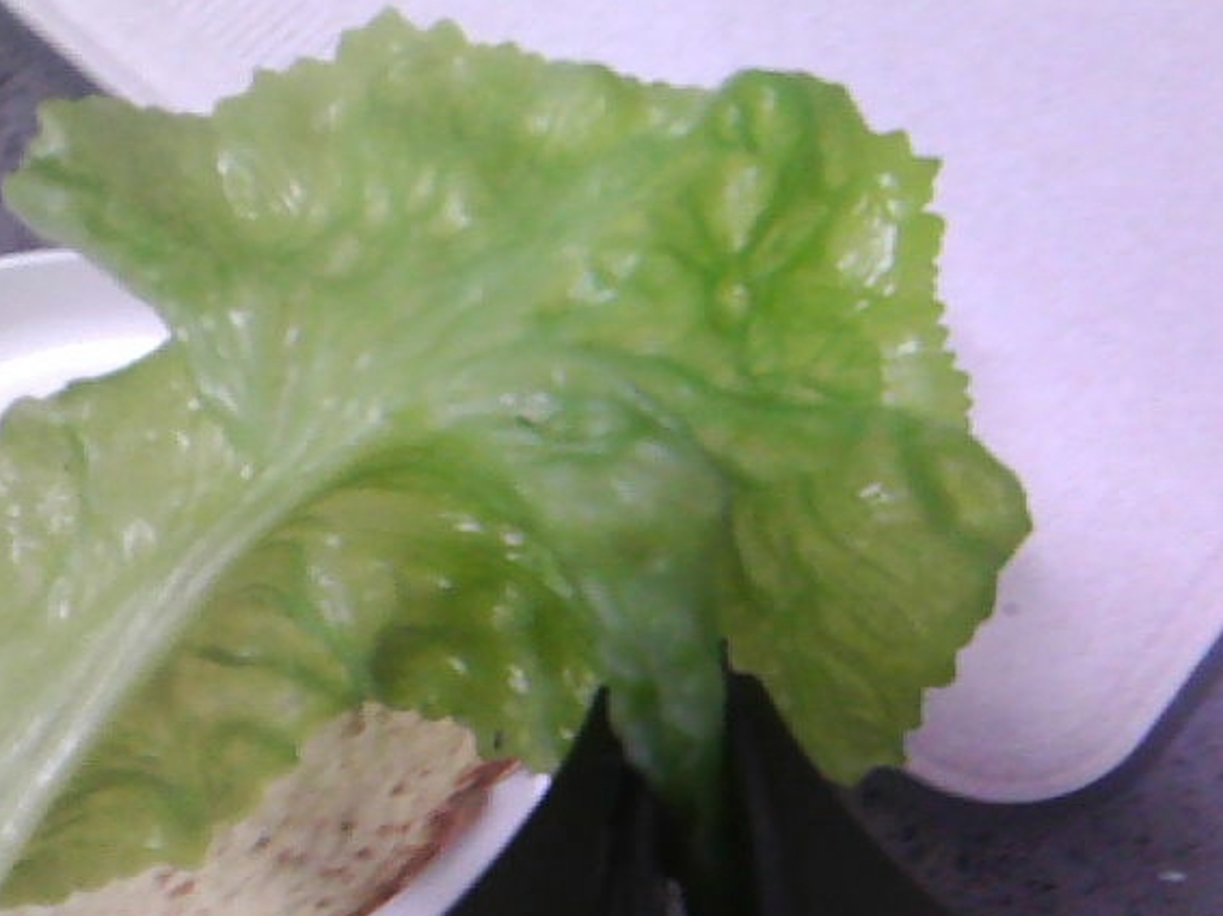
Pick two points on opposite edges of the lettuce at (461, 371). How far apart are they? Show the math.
Actual span ≈ 9.3 cm
Endpoints: (420, 31), (508, 753)
Span in pixels = √((508 - 420)² + (753 - 31)²) = 727 px
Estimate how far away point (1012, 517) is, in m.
0.131
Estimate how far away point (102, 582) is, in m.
0.116
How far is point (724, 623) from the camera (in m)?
0.120
